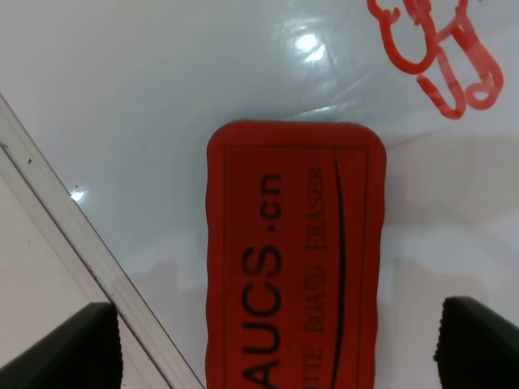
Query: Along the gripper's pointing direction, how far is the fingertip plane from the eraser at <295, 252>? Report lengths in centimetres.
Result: About 3.8 cm
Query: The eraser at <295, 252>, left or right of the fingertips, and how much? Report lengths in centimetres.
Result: Right: 0.7 cm
